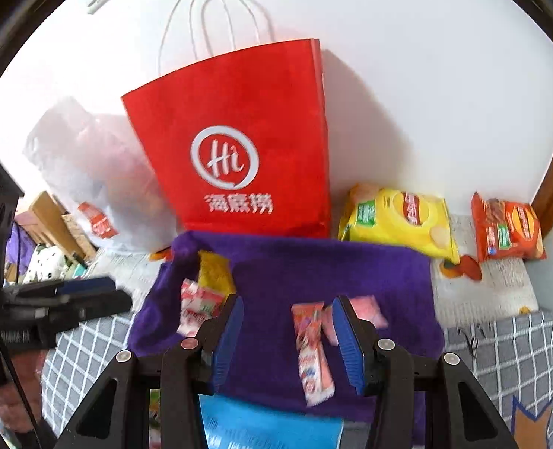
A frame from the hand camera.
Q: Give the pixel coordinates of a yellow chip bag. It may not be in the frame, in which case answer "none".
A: (399, 219)
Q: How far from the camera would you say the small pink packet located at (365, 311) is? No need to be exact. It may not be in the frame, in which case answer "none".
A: Estimated at 22 cm.
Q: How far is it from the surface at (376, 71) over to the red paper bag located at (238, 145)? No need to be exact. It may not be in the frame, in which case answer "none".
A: Approximately 20 cm.
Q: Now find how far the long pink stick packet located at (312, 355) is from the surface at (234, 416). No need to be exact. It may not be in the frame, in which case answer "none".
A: 10 cm
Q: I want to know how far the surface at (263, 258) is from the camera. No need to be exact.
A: Maybe 32 cm.
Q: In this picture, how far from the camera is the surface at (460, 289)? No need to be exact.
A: Roughly 23 cm from the viewpoint.
